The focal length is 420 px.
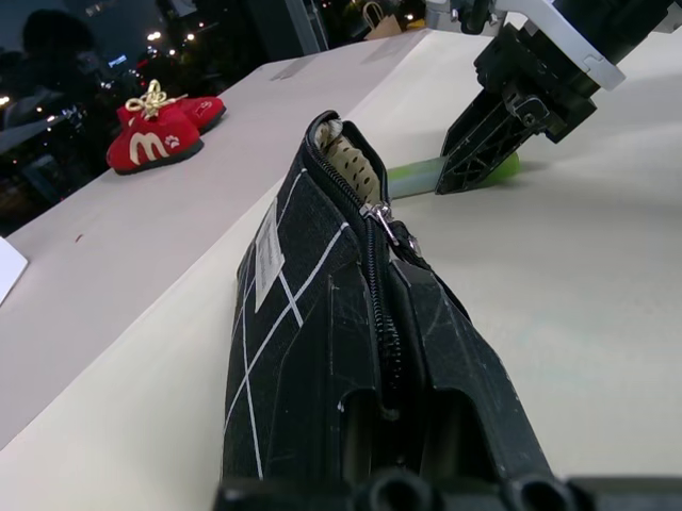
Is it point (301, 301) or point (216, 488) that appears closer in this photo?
point (301, 301)

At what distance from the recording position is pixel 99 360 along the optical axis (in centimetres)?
27.1

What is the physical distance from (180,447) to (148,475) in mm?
17

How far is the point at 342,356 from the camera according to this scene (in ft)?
0.208

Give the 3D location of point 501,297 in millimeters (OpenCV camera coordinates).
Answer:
(76, 19, 198)

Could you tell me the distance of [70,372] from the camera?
272 millimetres

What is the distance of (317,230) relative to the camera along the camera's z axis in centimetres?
13.3

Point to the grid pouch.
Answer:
(321, 351)

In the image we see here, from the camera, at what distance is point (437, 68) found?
1.606 feet

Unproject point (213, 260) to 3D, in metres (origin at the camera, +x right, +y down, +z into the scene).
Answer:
(-0.098, 0.003, 0.320)

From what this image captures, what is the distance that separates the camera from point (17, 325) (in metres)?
0.350

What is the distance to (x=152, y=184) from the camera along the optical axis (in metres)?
0.513

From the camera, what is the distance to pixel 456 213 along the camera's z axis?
0.849 ft

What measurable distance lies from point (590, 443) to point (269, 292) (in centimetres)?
12.3

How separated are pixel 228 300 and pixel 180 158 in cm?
33.7

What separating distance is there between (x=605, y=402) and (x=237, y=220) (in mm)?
292

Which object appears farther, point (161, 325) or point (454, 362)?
point (161, 325)
